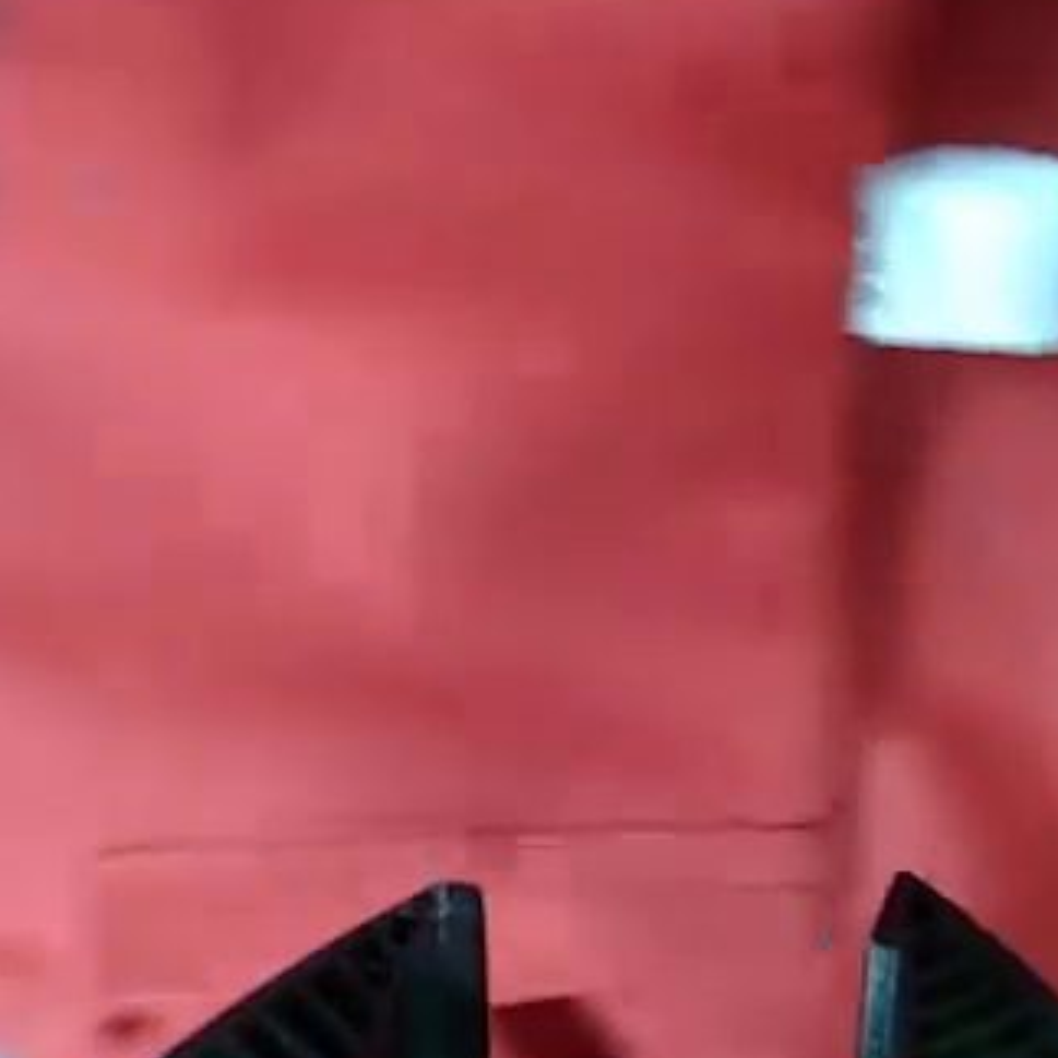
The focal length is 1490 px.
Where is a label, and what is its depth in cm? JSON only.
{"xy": [981, 250], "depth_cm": 14.8}
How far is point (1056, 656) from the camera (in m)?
0.154
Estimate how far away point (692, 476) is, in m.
0.154
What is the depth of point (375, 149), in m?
0.152
